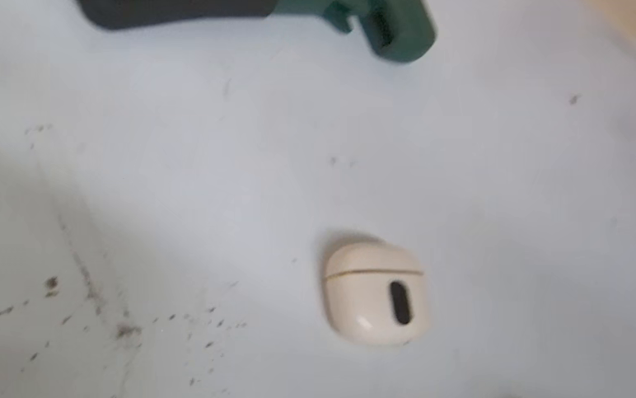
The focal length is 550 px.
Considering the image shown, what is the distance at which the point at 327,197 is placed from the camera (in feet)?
0.96

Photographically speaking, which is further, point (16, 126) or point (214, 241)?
point (214, 241)

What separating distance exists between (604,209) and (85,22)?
404mm

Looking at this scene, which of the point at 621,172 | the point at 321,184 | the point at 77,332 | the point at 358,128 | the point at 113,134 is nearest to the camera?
the point at 77,332

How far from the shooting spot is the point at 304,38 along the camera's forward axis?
0.32m

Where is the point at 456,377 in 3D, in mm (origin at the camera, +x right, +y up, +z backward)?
(68, -88, -308)

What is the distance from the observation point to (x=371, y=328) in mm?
253

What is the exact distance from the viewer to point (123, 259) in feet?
0.67

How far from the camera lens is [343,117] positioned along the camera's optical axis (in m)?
0.32

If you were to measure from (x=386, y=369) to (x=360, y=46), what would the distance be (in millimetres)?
180

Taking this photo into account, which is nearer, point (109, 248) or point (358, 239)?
point (109, 248)

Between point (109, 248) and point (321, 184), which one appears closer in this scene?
point (109, 248)

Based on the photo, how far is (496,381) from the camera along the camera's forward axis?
328mm

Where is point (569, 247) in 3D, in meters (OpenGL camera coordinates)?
(0.163, -0.033, -0.428)

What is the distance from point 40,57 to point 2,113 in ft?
0.10

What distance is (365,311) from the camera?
25.2 cm

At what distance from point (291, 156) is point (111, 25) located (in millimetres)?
105

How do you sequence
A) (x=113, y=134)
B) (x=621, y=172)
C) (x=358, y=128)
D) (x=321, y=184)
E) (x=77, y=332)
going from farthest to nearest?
(x=621, y=172)
(x=358, y=128)
(x=321, y=184)
(x=113, y=134)
(x=77, y=332)

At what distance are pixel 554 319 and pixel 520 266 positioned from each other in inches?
1.46

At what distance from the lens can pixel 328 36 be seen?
0.34m

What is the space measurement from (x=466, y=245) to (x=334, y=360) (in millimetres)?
129

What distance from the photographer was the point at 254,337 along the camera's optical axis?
233mm

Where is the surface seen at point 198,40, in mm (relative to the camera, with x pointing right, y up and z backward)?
(-60, 73, -271)
